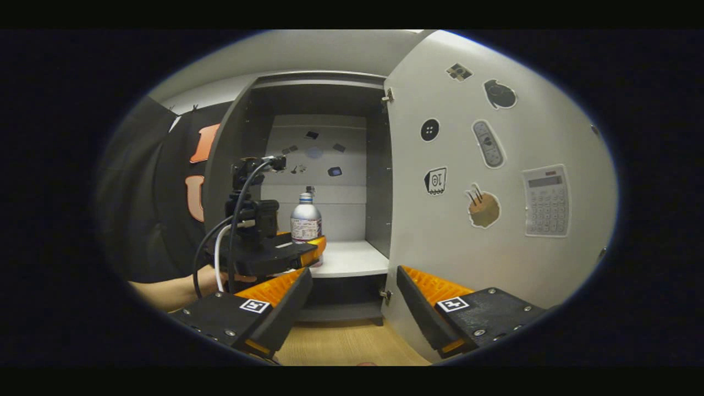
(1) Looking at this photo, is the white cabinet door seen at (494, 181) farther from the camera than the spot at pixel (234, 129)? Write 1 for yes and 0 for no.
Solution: 0
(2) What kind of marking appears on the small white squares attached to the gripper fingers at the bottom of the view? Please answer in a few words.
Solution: Black-and-white fiducial-style patterns
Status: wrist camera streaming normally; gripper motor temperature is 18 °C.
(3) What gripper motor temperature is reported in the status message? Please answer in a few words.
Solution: 18 °C
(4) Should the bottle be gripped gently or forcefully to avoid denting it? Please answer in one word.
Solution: Gently
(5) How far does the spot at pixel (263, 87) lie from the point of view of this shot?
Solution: About 0.349 m from the camera.
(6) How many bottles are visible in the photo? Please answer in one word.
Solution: One
